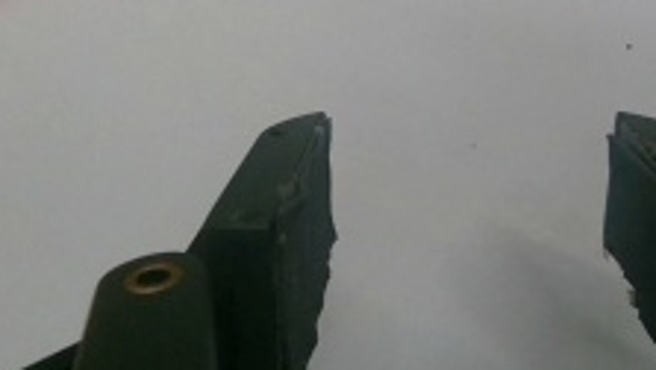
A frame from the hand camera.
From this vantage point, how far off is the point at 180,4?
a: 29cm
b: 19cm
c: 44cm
b
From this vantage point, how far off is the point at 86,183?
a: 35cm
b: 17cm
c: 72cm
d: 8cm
b
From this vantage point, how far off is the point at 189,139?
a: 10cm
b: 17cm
b
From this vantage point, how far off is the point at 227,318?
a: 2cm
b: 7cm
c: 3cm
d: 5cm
b
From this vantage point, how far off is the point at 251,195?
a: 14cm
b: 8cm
b
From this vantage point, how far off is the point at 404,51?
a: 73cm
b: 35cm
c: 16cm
c
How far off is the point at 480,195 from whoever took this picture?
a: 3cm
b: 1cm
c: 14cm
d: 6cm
c
